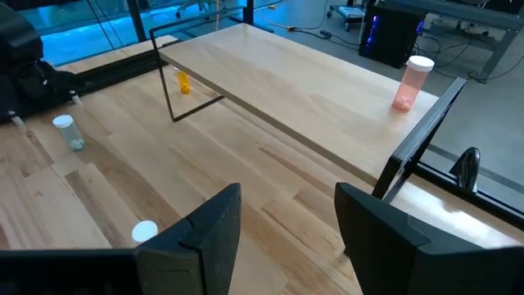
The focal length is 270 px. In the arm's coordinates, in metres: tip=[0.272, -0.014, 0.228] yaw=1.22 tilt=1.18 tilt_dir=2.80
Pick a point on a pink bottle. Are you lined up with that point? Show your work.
Pink bottle: at (421, 65)
Where the gripper would land if lowered straight down: below the picture
Error right in the picture ~ 0.158 m
Error up in the picture ~ 0.209 m
Picture right, in the arm's axes = (cos(yaw), sin(yaw)) = (cos(1.22), sin(1.22)) = (0.344, 0.939)
Picture up, in the arm's axes = (-sin(yaw), cos(yaw)) = (-0.939, 0.344)
Move = error right * picture right + error up * picture up = 0.158 * (0.344, 0.939) + 0.209 * (-0.939, 0.344) = (-0.142, 0.220) m
New position = tip + move = (0.272, -0.014) + (-0.142, 0.220) = (0.130, 0.206) m
Distance to move = sqrt((-0.142)**2 + 0.220**2) = 0.262 m
Lined up (within 0.02 m)? 0.262 >= 0.02, so no
